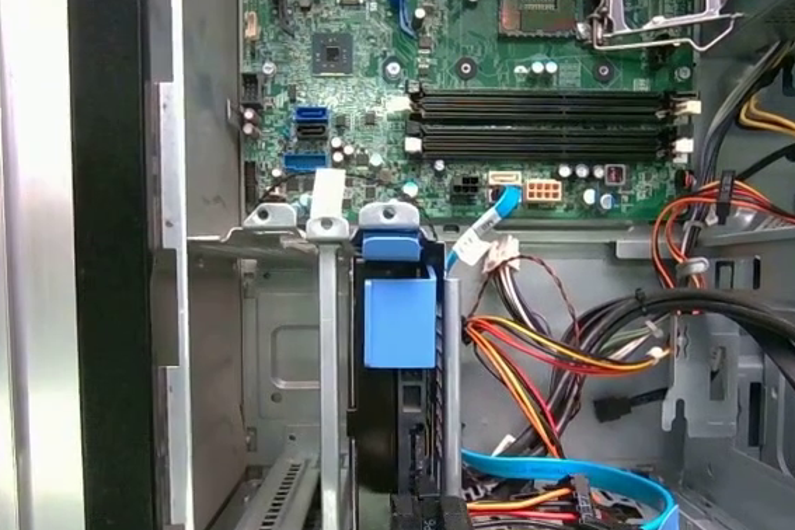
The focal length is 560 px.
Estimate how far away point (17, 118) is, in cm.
31.1
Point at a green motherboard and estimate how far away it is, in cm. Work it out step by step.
Pixel: (345, 38)
Endpoints: (243, 91), (687, 91)
Span in pixels = 687 - 243 = 444 px
Physical span ≈ 24.0 cm
Distance = focal length × physical span / span in pixels = 560 × 24.0 / 444 = 30.3 cm
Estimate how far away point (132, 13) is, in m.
0.140
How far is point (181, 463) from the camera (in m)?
0.153
